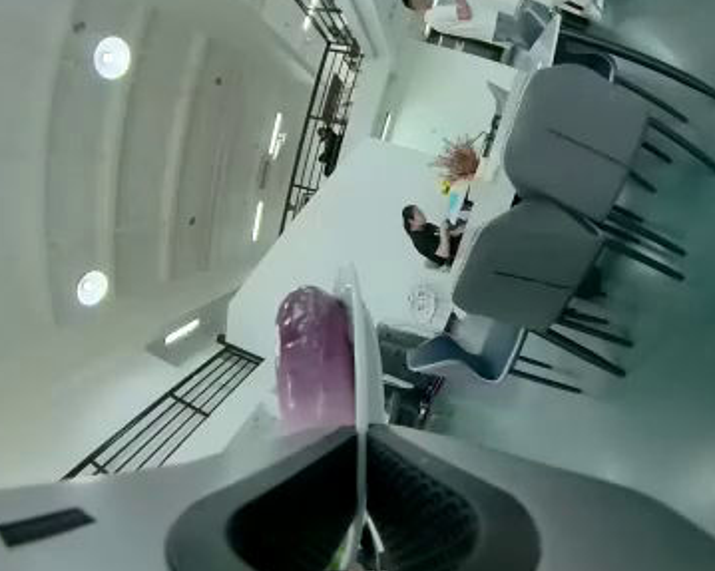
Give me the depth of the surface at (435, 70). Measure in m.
Around 5.705 m.

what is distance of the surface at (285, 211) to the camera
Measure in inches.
The camera is 259.1 in from the surface at (285, 211).

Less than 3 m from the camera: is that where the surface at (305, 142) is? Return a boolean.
false

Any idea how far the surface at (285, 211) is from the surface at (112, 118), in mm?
Around 3927 mm, point to point.

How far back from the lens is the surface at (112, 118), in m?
That's 4.139 m.

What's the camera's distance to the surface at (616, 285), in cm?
Roughly 120.7 cm from the viewpoint.

